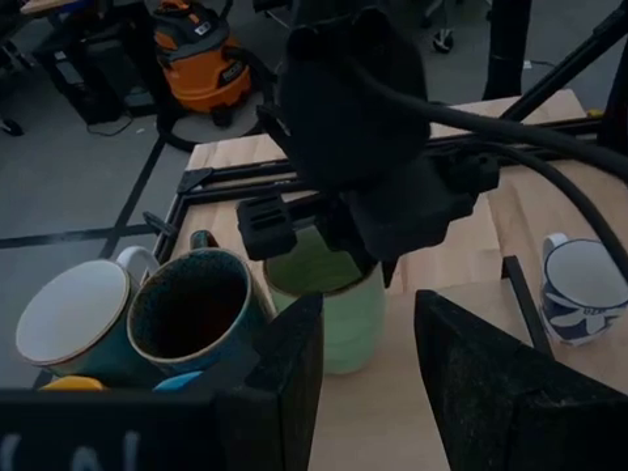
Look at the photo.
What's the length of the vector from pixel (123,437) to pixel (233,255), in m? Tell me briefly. Roughly 0.31 meters in a straight line.
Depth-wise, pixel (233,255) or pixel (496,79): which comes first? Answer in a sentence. Pixel (233,255) is in front.
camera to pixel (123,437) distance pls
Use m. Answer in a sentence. I'd say 0.04 meters.
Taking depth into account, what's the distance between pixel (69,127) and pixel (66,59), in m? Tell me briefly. About 0.53 meters.
